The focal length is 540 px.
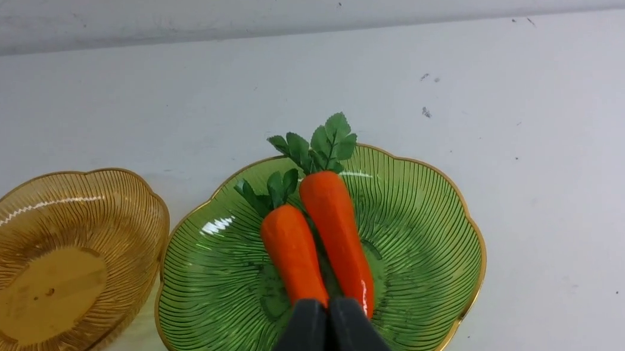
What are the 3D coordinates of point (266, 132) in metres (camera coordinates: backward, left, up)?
(-0.614, 0.053, 0.048)

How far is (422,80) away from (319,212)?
26.1 cm

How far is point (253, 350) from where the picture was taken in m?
0.401

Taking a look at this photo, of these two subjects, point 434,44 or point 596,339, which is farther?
point 434,44

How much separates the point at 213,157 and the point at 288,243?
8.35 inches

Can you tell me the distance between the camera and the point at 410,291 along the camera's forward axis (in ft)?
1.351

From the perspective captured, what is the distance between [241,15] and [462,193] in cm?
45.7

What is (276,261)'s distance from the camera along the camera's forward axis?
1.399 ft

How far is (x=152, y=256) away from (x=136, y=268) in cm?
1.9

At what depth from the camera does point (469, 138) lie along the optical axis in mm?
537

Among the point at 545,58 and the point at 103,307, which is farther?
the point at 545,58

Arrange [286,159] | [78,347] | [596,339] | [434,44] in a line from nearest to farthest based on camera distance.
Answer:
[596,339] → [78,347] → [286,159] → [434,44]

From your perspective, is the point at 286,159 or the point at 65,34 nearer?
the point at 286,159

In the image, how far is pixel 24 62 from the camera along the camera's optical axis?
2.959 feet

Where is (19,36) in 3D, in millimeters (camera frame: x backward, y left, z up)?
(-913, 488, 232)

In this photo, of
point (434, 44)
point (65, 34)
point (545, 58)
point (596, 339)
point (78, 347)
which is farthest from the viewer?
point (65, 34)

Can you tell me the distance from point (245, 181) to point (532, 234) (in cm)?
24.9

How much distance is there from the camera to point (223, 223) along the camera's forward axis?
47.9cm

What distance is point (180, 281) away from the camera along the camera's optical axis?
1.432 feet

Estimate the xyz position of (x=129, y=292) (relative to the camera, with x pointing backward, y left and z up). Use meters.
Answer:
(-0.463, 0.158, -0.101)

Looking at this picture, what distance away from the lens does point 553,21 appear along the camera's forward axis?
0.659 metres

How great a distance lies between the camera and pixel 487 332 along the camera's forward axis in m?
0.379

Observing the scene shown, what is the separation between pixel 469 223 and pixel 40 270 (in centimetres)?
39.3
